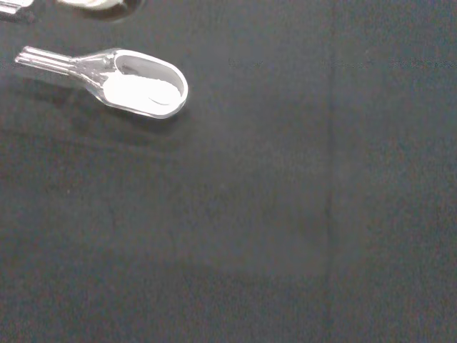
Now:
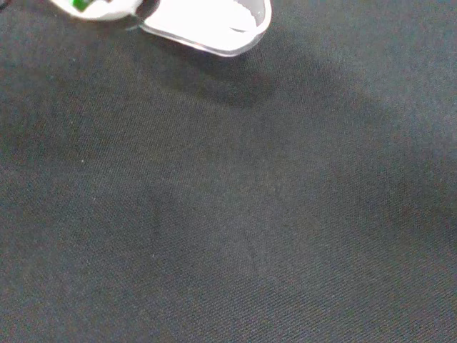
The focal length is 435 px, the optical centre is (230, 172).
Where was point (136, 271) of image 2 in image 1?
[102, 254]
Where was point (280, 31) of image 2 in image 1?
[200, 98]
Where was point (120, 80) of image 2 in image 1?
[92, 139]
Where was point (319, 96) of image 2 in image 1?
[224, 140]
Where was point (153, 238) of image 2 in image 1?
[113, 235]
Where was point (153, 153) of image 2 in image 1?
[114, 184]
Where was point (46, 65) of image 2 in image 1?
[45, 133]
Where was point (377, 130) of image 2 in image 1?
[262, 160]
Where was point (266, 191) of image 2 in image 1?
[186, 203]
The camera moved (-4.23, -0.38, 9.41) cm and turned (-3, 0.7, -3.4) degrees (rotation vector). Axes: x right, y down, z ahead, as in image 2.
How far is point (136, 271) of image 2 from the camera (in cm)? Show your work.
In image 1: (102, 254)
Lens distortion: small
Without the rotation = (102, 254) rotated by (3, -0.7, 3.4) degrees = (93, 223)
Shift in y = 223 - 271 = -48 px
Pixels from centre = 223 - 172 = 51 px
Depth = (focal length · move down - pixels from centre · move ahead) / shift = (435 · (-0.38) - 51 · 9.41) / (-48) = (-165.3 - 479.91) / (-48) = -645.21 / (-48) = 13.4 cm
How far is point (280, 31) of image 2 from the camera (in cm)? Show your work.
In image 1: (200, 98)
Lens distortion: small
Without the rotation = (200, 98) rotated by (3, -0.7, 3.4) degrees = (199, 72)
Shift in x = 199 - 280 = -81 px
Pixels from centre = 199 - 230 = -31 px
Depth = (focal length · move right - pixels from centre · move ahead) / shift = (435 · (-4.23) - (-31) · 9.41) / (-81) = (-1840.05 - (-291.71)) / (-81) = -1548.34 / (-81) = 19.1 cm
